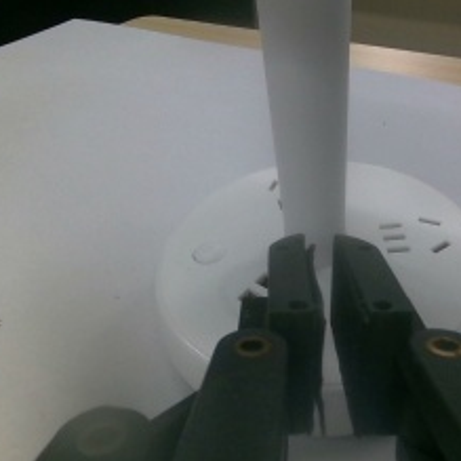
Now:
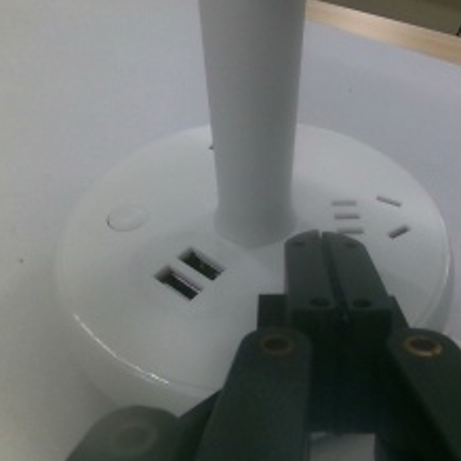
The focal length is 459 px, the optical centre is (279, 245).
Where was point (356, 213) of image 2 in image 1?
[402, 234]
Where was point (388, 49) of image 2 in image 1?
[416, 82]
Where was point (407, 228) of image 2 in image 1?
[447, 243]
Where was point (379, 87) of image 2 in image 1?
[411, 118]
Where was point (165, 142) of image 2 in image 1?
[230, 187]
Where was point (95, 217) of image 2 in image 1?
[183, 254]
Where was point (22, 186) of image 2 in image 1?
[109, 234]
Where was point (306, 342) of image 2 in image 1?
on the gripper
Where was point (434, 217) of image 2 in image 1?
out of view
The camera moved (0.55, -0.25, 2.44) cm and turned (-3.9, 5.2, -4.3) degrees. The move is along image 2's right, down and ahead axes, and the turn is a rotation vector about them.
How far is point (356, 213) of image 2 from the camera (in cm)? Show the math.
In image 1: (402, 234)
Lens distortion: small
With the camera's turn undone = (402, 234) rotated by (3.9, -5.2, 4.3) degrees = (360, 211)
Disparity in x = 360 − 356 = 4 px, too small to triangulate
Depth by eye ≈ 13.7 cm
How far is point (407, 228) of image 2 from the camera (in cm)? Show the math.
In image 1: (447, 243)
Lens distortion: small
With the camera's turn undone = (447, 243) rotated by (3.9, -5.2, 4.3) degrees = (402, 223)
Disparity in x = 402 − 407 = -5 px, too small to triangulate
Depth by eye ≈ 13.3 cm
